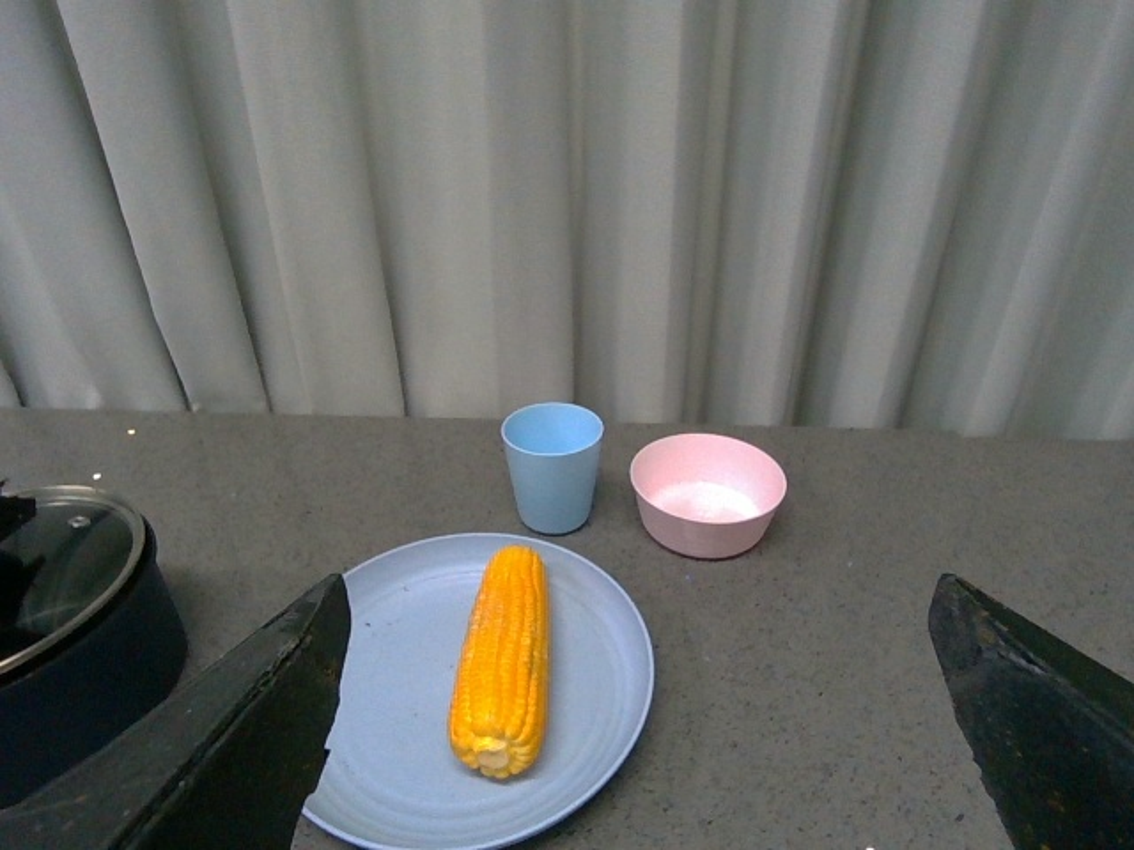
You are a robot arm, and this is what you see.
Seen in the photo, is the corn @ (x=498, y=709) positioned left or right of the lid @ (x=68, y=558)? right
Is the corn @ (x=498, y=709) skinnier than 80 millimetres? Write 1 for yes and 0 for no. 1
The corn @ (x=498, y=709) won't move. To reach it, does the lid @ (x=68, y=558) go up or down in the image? down
